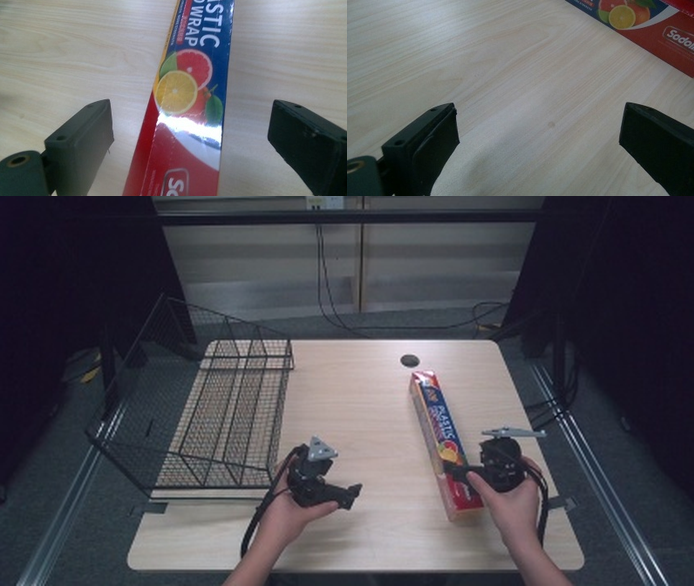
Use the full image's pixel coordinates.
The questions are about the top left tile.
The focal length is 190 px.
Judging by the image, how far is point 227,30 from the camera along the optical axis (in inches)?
5.44

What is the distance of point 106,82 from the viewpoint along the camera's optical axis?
20.7cm

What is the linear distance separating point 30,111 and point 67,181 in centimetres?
18.9

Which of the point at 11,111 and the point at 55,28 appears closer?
the point at 11,111

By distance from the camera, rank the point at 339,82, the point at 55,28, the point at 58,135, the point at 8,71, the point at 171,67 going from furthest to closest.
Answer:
the point at 55,28 > the point at 8,71 > the point at 339,82 > the point at 171,67 > the point at 58,135

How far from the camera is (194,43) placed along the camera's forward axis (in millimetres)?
136

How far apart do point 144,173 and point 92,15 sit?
24.5cm

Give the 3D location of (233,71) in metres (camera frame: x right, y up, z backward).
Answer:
(0.058, 0.025, -0.184)

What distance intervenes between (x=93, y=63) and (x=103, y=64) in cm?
1.4

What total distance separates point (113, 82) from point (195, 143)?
0.134 metres

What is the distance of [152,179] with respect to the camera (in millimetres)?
98

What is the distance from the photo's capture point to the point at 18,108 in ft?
0.702

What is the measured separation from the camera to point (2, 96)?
0.227 meters

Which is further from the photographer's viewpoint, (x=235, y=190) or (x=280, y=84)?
(x=280, y=84)

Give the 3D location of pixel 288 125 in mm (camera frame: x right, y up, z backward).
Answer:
(50, -12, -82)

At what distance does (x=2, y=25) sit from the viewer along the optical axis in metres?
0.293

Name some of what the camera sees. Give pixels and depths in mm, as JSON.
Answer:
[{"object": "box", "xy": [194, 79], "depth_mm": 124}]

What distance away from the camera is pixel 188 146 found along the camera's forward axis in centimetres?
10.4
